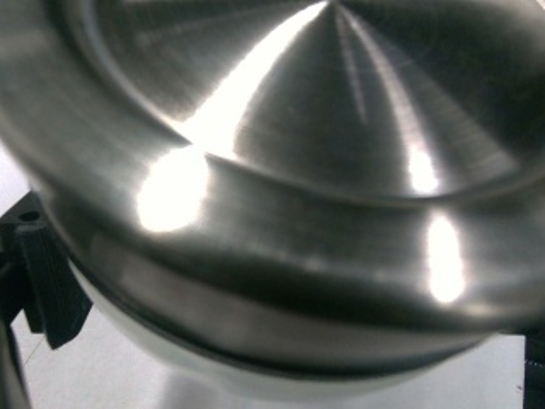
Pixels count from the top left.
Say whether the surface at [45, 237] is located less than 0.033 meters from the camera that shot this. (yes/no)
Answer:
no
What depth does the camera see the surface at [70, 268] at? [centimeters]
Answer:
8.0 centimeters
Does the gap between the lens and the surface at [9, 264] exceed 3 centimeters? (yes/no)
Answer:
yes
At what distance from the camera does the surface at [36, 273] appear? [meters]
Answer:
0.073 meters
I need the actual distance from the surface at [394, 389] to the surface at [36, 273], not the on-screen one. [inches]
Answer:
6.0 inches
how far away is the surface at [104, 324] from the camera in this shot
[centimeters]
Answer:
16.0 centimeters
